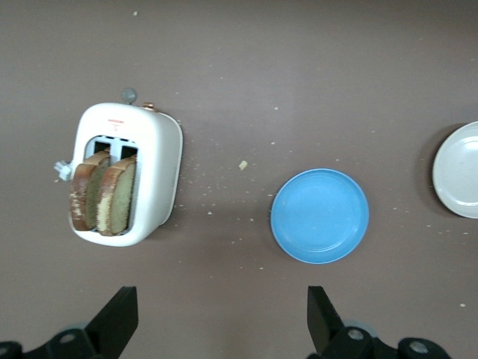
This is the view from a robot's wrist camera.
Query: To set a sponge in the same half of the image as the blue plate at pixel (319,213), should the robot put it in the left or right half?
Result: Right.
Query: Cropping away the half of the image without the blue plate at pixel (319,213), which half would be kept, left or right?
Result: Right.
